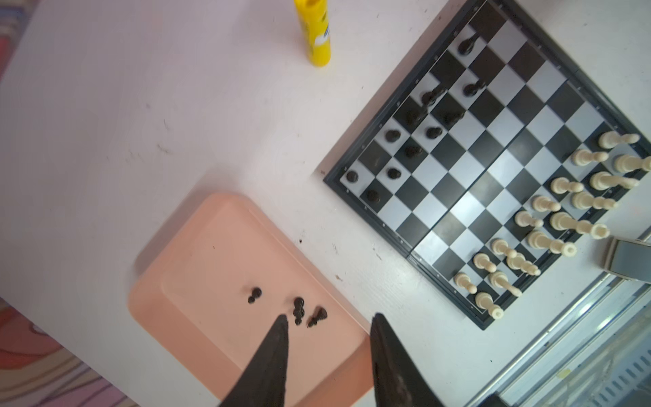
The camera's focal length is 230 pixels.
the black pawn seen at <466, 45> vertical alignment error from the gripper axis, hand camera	Up 4.5 inches
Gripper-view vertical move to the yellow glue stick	Up
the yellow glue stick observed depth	7.4 inches
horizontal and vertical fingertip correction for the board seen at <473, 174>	Right 6.2 inches, then up 0.1 inches
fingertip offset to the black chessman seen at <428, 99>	Right 4.1 inches, then up 2.7 inches, then forward 7.4 inches
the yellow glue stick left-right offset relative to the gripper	Left 0.4 inches
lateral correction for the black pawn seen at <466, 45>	Right
